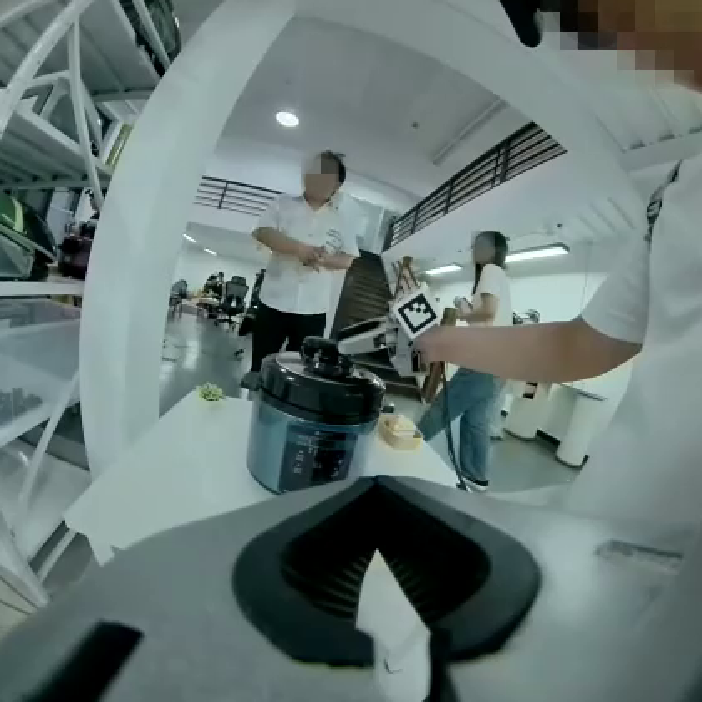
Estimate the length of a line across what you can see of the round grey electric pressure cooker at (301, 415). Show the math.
True size ≈ 20.6 cm
Edges: (255, 405), (372, 431)
Size in the image = √((372 - 255)² + (431 - 405)²) = 120 px
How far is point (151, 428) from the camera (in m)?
0.479
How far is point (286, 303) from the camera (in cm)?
134.8
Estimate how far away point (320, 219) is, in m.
1.234
